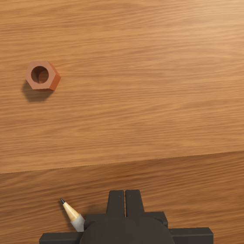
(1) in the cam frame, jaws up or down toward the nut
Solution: up
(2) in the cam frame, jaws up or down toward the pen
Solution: down
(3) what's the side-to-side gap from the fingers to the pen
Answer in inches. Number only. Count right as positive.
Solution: -1.9
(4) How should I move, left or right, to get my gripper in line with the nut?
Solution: left
